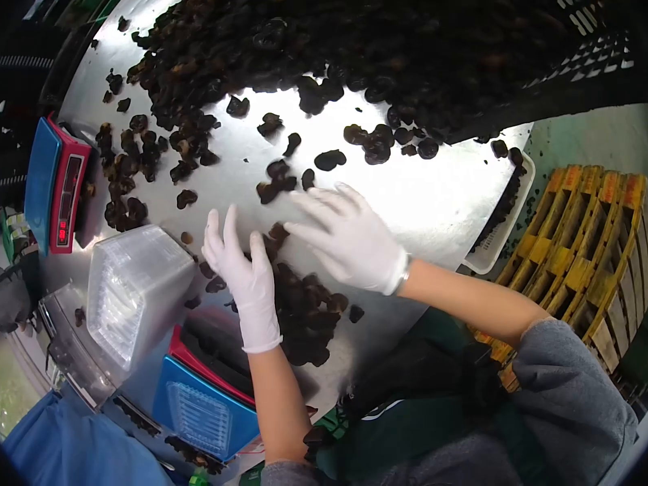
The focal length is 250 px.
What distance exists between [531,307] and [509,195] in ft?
2.798

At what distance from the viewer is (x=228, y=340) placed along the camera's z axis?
42.4 cm

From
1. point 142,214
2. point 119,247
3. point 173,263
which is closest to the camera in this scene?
point 119,247

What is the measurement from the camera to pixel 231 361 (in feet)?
1.334

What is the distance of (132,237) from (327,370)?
1.358 feet

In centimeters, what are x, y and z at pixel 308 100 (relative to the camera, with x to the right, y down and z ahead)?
(-2.2, -20.3, 31.2)

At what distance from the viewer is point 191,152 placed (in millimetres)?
339

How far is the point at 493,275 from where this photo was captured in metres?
1.239

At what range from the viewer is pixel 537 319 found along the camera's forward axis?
0.218 meters

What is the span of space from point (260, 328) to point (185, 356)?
19.8 centimetres

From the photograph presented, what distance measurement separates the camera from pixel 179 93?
30.3cm

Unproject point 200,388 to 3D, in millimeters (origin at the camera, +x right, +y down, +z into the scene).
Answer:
(-213, 250, 335)

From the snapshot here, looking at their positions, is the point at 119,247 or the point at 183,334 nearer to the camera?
the point at 119,247

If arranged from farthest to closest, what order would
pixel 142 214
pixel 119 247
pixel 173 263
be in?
pixel 142 214 > pixel 173 263 > pixel 119 247

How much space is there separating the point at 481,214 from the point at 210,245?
42.5 centimetres

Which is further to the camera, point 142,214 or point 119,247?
point 142,214

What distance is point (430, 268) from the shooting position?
0.886ft

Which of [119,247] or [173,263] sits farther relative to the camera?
[173,263]

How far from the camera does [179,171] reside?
0.349 metres

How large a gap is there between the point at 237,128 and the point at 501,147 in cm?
43.6

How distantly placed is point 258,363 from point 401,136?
38.1cm

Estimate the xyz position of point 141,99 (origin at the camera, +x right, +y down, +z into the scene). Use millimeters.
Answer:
(-365, -290, 334)

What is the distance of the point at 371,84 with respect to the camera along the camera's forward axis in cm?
29.8
